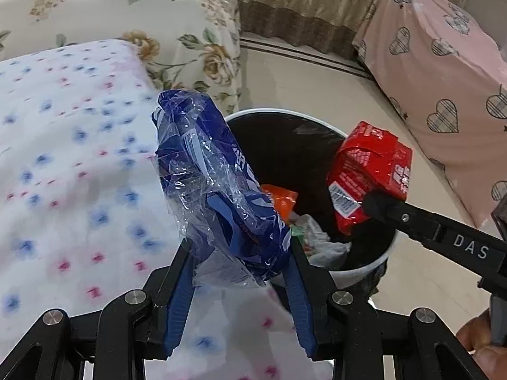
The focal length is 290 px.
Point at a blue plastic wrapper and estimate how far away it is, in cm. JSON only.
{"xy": [232, 224], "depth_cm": 9.1}
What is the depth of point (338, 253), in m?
0.27
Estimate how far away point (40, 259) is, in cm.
13.0
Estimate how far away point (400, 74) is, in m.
1.41
